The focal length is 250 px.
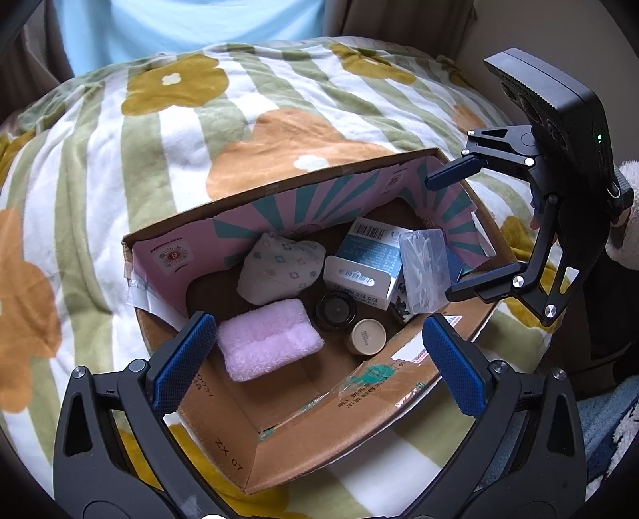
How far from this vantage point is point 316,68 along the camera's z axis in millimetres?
455

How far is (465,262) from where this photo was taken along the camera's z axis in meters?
0.250

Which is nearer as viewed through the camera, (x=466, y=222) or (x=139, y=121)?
(x=466, y=222)

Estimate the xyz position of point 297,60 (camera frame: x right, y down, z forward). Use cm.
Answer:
(-5.2, -43.7, 46.6)

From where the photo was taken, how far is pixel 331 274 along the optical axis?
227mm

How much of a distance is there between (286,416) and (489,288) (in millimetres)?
199

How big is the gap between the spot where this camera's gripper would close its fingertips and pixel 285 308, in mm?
79

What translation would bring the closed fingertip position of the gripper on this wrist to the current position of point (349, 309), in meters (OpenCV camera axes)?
(0.029, 0.026, 0.095)

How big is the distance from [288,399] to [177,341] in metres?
0.161

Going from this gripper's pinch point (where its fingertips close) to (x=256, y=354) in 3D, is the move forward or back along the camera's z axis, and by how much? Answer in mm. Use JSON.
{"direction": "forward", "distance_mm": 50}

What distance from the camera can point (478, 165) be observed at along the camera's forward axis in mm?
154

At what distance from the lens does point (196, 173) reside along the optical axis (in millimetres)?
272

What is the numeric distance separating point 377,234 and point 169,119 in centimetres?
35.7

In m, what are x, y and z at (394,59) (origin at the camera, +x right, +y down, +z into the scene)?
(0.224, -0.548, 0.551)

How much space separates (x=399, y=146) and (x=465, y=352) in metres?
0.355

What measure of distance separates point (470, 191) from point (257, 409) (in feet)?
0.990

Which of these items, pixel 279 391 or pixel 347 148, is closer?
pixel 279 391

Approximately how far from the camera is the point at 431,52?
2.142ft

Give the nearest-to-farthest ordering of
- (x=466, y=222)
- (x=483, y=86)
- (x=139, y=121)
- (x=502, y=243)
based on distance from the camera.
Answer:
1. (x=502, y=243)
2. (x=466, y=222)
3. (x=139, y=121)
4. (x=483, y=86)

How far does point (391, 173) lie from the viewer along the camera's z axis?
0.784 feet

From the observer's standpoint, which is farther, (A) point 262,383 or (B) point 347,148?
(B) point 347,148

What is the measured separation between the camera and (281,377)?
20.4 centimetres

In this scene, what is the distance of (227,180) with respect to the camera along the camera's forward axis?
0.906ft

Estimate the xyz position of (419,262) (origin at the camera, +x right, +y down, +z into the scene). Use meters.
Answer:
(0.087, 0.016, 0.202)

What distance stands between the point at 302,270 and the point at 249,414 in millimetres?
146

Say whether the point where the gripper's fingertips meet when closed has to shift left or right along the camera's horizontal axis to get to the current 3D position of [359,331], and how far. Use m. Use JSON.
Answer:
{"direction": "right", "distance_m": 0.038}

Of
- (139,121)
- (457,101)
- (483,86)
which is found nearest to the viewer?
(139,121)
